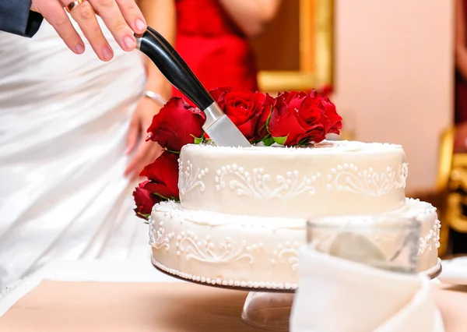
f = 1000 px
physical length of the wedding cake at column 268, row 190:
33.9 cm
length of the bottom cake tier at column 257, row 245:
31.3 cm
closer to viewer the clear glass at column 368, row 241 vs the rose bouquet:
the clear glass
